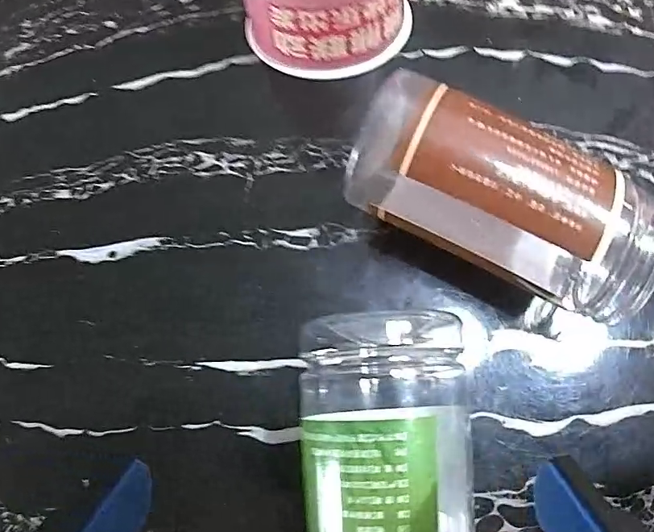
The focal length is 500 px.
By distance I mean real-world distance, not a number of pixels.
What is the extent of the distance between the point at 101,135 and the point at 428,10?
0.194 metres

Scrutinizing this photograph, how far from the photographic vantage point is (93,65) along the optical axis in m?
0.262

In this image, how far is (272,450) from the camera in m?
0.200

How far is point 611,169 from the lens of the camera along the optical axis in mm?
162

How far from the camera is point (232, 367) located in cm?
21.1

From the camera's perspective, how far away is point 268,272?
0.220m

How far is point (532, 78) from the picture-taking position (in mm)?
236

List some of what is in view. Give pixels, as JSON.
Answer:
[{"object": "clear plastic jar", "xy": [386, 504]}]

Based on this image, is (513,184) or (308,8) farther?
(308,8)

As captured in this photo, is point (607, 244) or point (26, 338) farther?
point (26, 338)

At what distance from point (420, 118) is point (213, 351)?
0.130 m

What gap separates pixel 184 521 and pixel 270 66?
22.9 cm

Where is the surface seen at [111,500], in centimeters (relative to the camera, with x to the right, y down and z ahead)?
(-4.5, 4.7, 8.7)

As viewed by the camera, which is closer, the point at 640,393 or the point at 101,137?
the point at 640,393

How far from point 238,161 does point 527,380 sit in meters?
0.167

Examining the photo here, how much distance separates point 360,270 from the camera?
0.217 m

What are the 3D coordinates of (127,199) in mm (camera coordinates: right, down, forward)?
(-101, -35, 236)

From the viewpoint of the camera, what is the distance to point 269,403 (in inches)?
8.09
